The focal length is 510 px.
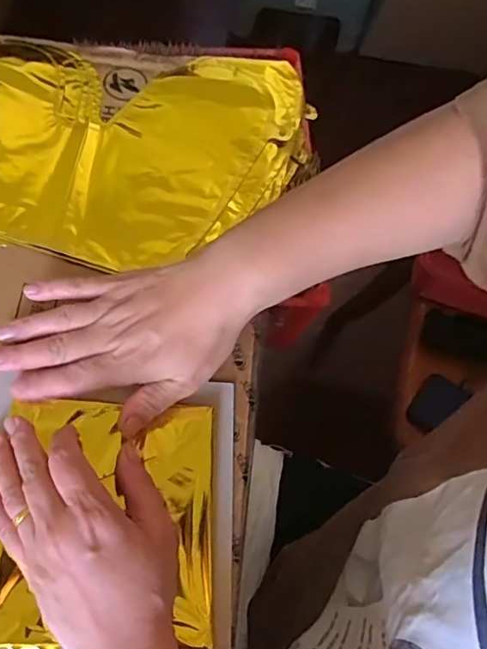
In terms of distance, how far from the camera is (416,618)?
10.25 inches

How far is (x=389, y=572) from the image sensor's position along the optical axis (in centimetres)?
30.8

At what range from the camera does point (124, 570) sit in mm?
239

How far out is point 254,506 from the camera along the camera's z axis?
0.513 m

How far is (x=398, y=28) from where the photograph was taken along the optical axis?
1927 millimetres

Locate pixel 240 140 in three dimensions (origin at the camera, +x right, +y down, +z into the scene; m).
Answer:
(-0.015, -0.144, 0.449)

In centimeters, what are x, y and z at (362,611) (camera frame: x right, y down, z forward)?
(7.2, 19.5, 34.2)

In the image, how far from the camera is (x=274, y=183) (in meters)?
0.442

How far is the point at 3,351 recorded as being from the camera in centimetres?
30.7

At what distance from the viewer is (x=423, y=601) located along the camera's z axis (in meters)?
0.263

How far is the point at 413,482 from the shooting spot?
1.152 ft

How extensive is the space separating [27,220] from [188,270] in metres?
0.144

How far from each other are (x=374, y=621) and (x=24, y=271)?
33.1 cm

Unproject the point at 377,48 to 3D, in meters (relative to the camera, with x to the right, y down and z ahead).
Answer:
(0.381, -0.886, 1.981)
